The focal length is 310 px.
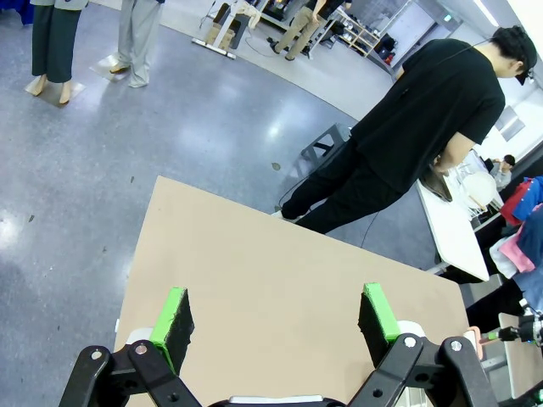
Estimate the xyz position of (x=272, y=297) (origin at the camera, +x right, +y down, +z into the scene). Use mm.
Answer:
(4, 178, 602)

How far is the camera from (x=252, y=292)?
1.914 ft

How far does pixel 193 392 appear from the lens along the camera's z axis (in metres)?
0.417

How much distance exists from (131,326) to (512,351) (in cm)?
206.0

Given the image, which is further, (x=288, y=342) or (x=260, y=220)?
(x=260, y=220)

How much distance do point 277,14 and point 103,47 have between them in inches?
104.70

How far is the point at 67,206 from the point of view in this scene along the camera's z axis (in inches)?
48.11

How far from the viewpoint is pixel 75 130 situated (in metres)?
1.454

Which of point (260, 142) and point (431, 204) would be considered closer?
point (431, 204)

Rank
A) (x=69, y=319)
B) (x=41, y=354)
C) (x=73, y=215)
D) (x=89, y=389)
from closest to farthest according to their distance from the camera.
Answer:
(x=89, y=389) < (x=41, y=354) < (x=69, y=319) < (x=73, y=215)

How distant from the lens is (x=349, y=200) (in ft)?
4.005

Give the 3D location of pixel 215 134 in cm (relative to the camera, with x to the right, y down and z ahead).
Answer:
(-37.3, -50.4, 203.1)

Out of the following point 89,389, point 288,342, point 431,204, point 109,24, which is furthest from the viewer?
point 109,24

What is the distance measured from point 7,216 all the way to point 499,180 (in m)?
5.276

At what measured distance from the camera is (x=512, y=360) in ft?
4.162

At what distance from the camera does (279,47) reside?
11.160 feet

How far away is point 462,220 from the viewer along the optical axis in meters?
1.547

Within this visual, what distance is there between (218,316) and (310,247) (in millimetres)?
309

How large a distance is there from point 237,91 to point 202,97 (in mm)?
404

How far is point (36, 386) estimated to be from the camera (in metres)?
0.762

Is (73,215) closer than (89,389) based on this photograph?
No

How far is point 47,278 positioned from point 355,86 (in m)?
4.554

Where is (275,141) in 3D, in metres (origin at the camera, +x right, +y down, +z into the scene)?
(0.036, -0.523, 2.355)
